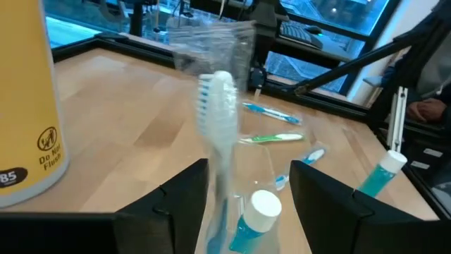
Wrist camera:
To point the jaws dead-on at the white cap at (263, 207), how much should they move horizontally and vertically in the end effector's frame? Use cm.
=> right: 1.5cm, down: 4.9cm
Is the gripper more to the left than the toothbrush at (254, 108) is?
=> yes
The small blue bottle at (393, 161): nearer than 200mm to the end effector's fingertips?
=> no
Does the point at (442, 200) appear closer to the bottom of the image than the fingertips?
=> yes
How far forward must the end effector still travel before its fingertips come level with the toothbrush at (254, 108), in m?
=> 0.378m
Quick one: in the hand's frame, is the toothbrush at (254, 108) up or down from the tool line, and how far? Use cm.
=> down: 6.9cm
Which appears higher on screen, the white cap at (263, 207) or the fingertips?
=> the fingertips
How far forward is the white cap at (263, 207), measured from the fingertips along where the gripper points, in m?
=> 0.033m
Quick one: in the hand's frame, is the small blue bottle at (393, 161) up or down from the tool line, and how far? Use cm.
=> down: 7.6cm
